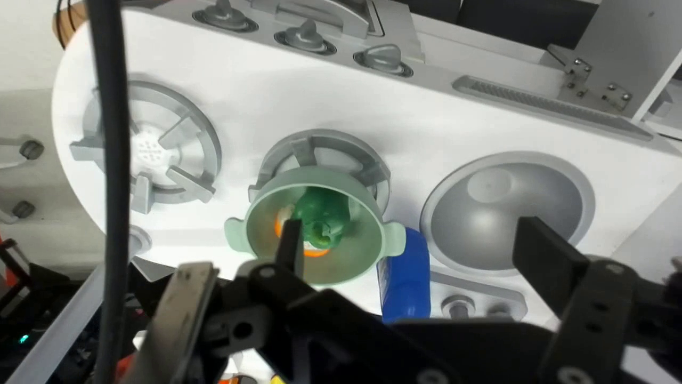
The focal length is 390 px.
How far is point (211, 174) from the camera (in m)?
0.388
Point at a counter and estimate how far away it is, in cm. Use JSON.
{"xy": [229, 64], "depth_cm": 32.9}
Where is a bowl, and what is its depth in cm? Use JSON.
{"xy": [365, 239], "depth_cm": 36.2}
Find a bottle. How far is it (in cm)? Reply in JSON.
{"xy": [404, 283], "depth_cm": 36.5}
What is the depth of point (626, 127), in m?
0.362
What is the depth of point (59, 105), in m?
0.363
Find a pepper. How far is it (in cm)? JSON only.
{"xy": [324, 213], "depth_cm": 29.9}
